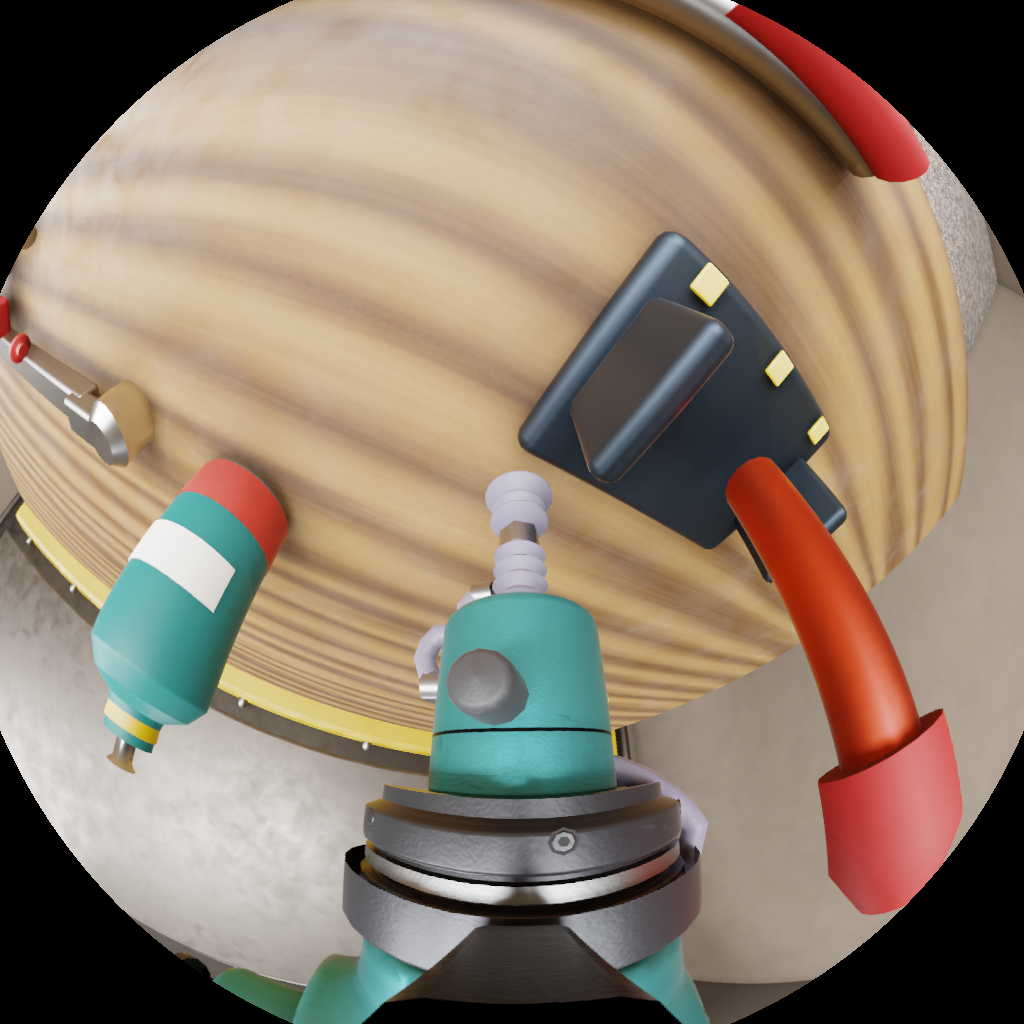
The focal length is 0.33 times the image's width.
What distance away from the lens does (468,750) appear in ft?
0.16

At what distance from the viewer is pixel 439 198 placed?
0.07 metres

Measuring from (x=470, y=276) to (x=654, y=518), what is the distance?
12.7 cm

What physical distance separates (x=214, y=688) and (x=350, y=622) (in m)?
0.16

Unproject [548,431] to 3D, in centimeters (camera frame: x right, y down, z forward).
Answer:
(1.3, -2.9, 11.7)

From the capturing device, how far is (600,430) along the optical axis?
3.20 inches

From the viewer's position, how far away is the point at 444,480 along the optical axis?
0.15 m

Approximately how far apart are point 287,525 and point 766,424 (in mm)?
242

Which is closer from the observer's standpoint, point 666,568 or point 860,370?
point 860,370

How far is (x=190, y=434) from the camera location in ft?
0.41

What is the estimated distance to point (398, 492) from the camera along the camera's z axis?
0.15 meters

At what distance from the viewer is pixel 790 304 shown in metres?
0.08

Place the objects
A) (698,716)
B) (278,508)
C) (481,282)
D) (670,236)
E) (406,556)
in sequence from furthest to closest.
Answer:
(698,716)
(406,556)
(278,508)
(481,282)
(670,236)

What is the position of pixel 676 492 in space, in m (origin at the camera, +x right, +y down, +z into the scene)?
(0.072, -0.009, 0.135)

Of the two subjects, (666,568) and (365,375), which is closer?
(365,375)

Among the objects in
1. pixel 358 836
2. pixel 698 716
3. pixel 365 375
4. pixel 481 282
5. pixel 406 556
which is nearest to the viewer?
pixel 481 282

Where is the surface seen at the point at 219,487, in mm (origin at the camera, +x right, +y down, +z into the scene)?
(-140, -12, 117)

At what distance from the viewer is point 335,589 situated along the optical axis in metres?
0.21

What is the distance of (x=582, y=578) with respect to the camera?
199 mm

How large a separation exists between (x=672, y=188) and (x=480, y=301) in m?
0.08

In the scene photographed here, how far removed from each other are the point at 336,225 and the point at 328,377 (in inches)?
2.40

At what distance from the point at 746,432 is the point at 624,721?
58.9 centimetres

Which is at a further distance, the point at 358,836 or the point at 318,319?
the point at 358,836
